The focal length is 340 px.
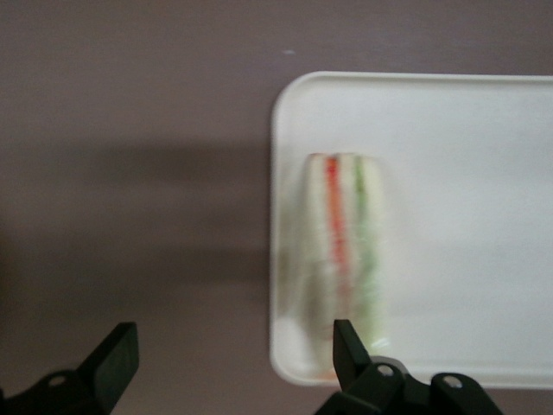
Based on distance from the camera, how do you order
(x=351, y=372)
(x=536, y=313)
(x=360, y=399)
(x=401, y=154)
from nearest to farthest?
(x=360, y=399) → (x=351, y=372) → (x=401, y=154) → (x=536, y=313)

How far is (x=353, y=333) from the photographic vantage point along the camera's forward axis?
132 mm

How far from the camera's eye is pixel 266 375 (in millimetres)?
317

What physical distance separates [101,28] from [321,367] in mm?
325

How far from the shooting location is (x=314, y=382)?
31.2cm

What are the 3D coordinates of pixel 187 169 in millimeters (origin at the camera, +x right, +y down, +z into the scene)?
(-72, -34, 264)

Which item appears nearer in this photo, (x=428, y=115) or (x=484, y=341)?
(x=428, y=115)

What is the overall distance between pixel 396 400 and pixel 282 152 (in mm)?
194

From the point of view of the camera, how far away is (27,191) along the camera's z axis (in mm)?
270

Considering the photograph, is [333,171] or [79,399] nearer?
[79,399]

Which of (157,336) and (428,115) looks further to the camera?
(157,336)

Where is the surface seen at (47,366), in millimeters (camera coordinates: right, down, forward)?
(-221, 147, 317)

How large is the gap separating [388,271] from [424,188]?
0.075 metres

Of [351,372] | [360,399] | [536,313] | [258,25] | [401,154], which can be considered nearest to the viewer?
[360,399]

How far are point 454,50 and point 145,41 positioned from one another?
0.221 metres

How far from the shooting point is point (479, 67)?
24.2cm

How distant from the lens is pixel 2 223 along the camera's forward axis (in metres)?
0.278

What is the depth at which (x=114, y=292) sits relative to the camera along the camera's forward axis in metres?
0.294

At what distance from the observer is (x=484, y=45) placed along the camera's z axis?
23.8cm

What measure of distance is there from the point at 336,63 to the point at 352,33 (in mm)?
22

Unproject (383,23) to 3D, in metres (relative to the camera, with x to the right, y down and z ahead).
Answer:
(0.074, -0.133, 0.235)

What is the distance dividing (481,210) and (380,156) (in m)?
0.096

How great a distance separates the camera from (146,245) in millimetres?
282
